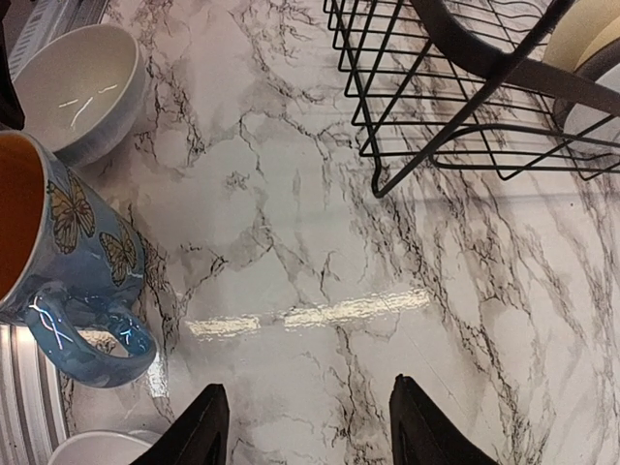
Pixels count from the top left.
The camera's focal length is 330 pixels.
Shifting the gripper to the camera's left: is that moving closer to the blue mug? yes
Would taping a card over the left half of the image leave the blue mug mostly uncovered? no
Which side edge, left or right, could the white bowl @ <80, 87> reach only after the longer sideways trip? right
